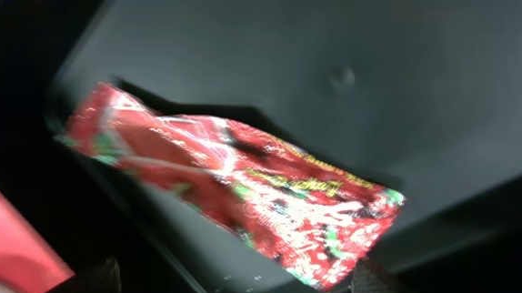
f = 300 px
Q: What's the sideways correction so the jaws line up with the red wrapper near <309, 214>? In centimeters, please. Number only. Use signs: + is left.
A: -3.1
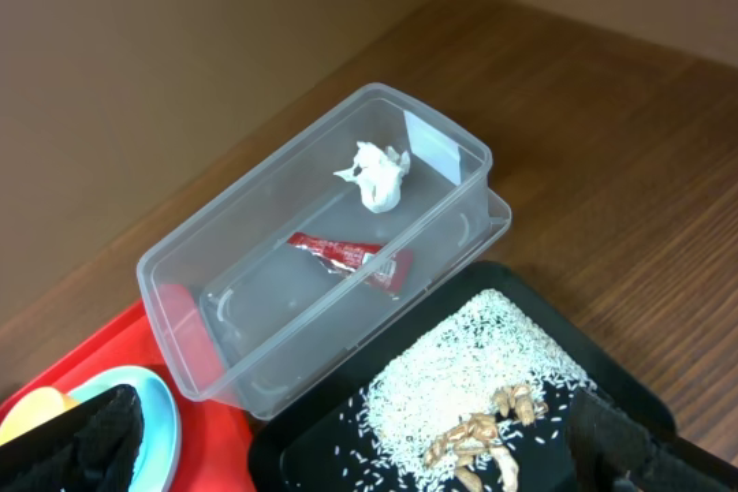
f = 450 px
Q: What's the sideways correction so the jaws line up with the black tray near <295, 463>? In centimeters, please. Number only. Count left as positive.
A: +5.1
